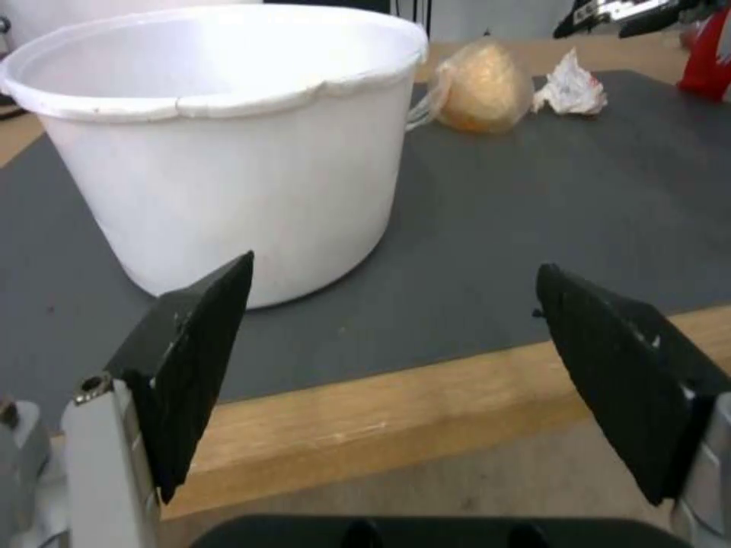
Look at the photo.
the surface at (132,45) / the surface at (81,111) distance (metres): 0.166
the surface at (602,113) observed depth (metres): 0.423
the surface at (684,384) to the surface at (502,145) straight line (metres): 0.315
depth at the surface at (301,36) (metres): 0.300
